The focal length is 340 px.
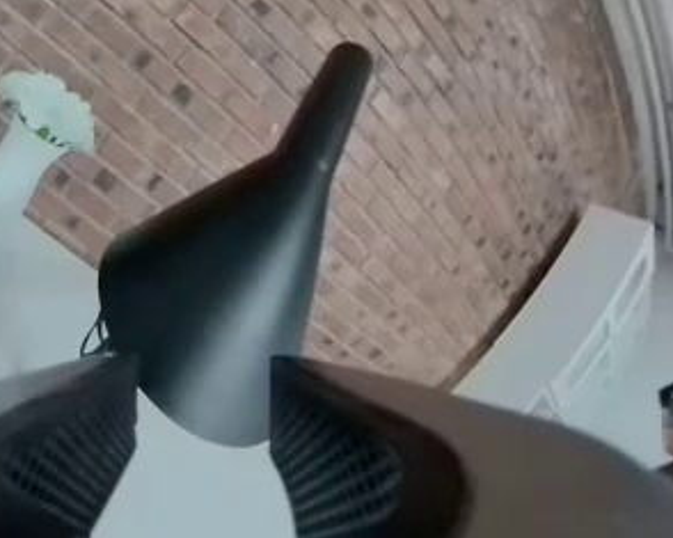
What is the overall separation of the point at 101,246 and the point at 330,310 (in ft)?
1.966

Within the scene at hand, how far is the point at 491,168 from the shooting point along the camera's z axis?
1.020m

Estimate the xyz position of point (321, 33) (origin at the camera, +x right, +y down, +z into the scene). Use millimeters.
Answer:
(-1, -476, 619)

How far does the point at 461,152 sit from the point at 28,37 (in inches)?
41.56

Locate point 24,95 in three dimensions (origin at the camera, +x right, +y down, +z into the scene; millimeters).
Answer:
(-315, -172, 225)

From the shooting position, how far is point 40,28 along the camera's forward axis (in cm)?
35.3

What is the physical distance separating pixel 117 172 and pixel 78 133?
28.2 cm

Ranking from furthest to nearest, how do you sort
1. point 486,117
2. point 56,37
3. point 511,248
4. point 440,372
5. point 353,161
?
point 440,372
point 511,248
point 486,117
point 353,161
point 56,37

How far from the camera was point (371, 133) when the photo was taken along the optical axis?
78.0cm

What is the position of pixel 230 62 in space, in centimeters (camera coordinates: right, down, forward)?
(-18.3, -39.1, 56.0)

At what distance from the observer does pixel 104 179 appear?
54.3 centimetres

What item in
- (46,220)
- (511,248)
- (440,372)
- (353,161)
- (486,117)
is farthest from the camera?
(440,372)

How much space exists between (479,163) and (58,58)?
1.076 meters

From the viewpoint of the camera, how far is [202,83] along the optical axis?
0.553 meters

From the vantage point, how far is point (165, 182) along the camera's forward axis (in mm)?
607

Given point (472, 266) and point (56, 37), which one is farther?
point (472, 266)

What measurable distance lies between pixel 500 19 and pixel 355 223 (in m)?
0.700

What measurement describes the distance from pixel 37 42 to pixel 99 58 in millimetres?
127

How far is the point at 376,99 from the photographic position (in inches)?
29.42

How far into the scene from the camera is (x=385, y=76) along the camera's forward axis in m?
0.733

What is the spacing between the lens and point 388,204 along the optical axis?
0.890 m

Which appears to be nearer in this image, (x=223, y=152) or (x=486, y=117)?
(x=223, y=152)

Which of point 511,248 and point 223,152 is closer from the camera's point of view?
point 223,152
